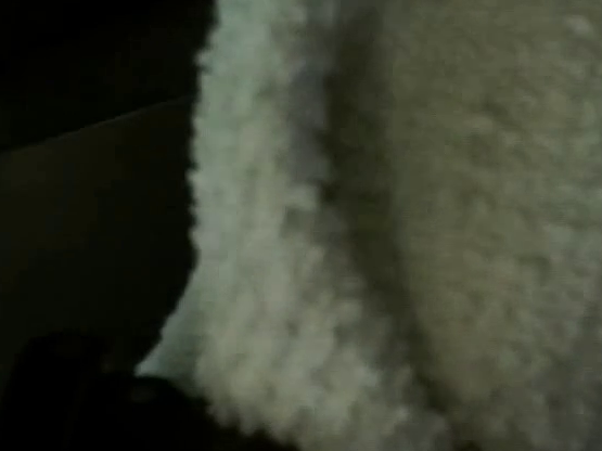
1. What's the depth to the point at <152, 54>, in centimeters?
101.7 cm.
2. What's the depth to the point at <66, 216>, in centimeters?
29.6 cm.
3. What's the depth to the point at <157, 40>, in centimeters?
101.6 cm.
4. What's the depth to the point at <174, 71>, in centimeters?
102.3 cm.
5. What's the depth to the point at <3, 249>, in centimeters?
29.3 cm.
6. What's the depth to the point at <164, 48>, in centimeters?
101.8 cm.
